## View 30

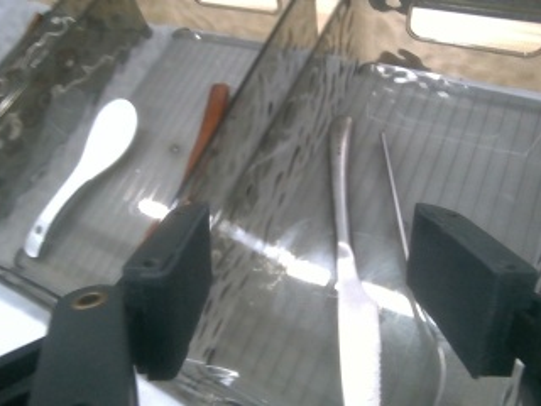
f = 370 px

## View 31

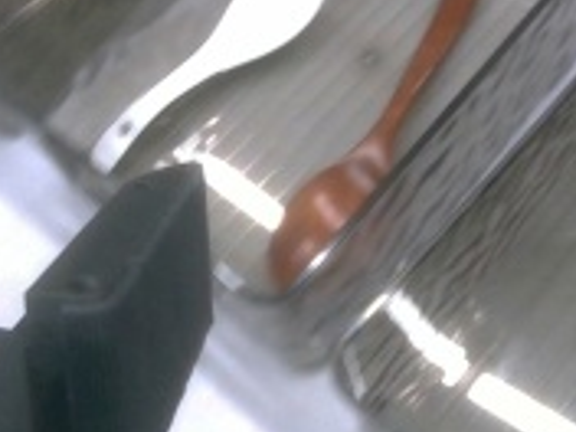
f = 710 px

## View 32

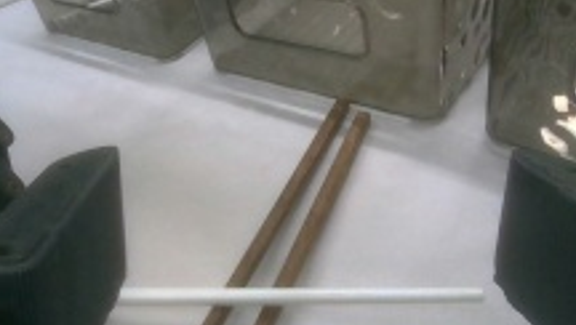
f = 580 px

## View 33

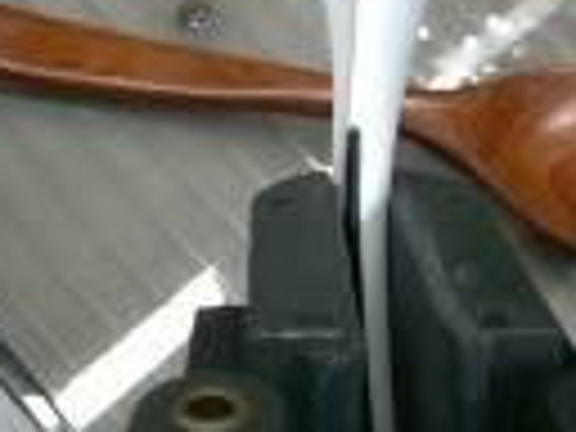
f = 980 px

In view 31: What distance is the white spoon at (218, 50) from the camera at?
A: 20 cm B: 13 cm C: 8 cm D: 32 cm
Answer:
D
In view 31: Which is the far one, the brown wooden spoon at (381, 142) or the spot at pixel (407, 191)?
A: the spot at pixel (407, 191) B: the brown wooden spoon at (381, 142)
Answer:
B
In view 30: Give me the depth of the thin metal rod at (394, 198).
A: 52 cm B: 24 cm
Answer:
B
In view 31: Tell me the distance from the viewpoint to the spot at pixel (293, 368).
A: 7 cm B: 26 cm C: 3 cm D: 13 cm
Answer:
B
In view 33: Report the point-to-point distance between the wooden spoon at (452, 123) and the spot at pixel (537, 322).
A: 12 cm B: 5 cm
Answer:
A
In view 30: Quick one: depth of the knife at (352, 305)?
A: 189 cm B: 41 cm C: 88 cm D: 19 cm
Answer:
D
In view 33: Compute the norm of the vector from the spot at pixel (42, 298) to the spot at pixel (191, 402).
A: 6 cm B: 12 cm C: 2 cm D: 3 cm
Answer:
B
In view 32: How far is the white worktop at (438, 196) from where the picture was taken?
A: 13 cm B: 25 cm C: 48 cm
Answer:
B
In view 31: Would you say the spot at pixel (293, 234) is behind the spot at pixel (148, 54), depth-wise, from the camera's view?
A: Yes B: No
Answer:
B
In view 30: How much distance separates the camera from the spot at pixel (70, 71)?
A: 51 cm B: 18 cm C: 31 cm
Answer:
C
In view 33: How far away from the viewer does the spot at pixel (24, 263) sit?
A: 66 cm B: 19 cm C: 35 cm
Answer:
B
